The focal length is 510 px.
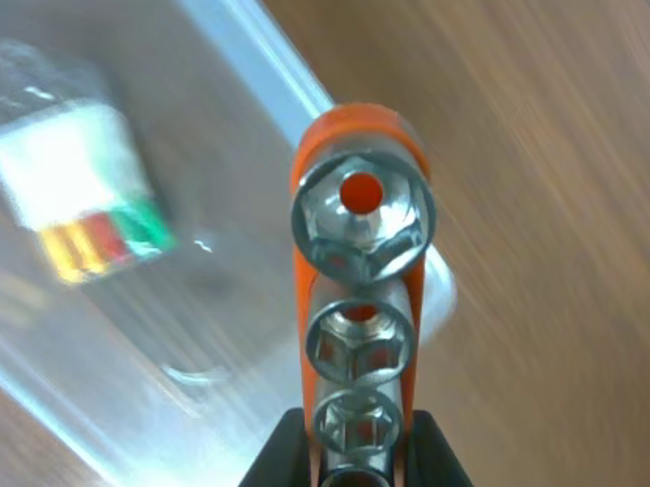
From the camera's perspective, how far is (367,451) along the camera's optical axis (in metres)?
0.07

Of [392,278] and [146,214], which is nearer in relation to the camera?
[392,278]

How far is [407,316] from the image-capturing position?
0.07 m

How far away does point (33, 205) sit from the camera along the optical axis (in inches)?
10.77

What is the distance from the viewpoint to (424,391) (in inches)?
14.35

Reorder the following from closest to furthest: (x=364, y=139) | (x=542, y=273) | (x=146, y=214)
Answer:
(x=364, y=139), (x=146, y=214), (x=542, y=273)

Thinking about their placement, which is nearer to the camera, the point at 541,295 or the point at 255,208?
the point at 255,208

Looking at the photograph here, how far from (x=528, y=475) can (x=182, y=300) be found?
0.30 m

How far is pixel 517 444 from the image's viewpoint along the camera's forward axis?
38.4 centimetres

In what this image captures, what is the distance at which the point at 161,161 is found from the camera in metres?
0.32

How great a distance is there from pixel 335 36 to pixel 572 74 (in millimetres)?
175

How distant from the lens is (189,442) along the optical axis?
0.34 m

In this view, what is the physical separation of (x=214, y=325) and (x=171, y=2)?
0.653 ft

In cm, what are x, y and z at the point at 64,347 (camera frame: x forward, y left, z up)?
(31.8, 15.9, -6.4)

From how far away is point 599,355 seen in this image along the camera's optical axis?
0.39 metres

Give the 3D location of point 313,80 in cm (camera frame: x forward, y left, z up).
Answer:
(32.5, 0.7, 10.4)

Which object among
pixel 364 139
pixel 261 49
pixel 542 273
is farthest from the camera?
pixel 542 273

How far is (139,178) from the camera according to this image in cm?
31.3

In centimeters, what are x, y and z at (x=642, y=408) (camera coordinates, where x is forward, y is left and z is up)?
(40.2, -26.4, -13.7)

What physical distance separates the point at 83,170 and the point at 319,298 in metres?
0.24

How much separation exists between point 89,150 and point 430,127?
0.21m

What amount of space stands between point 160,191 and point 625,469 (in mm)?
426
